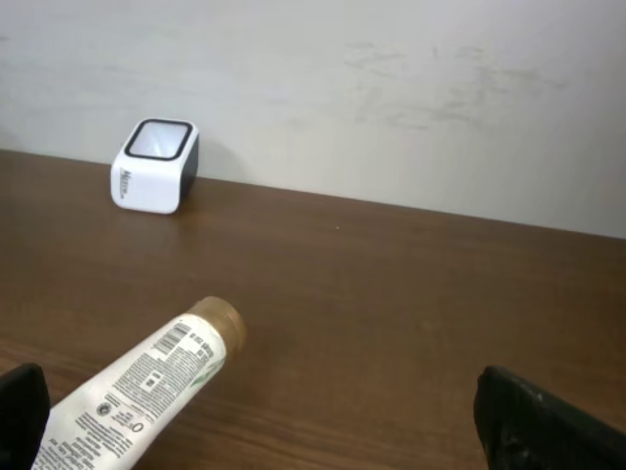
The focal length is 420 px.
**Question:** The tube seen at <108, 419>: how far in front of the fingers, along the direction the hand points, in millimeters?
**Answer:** Approx. 100 mm.

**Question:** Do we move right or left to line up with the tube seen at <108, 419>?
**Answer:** Confirmed: left.

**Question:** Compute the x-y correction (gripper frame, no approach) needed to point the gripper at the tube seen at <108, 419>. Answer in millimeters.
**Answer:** Move 84 mm to the left and 123 mm down.

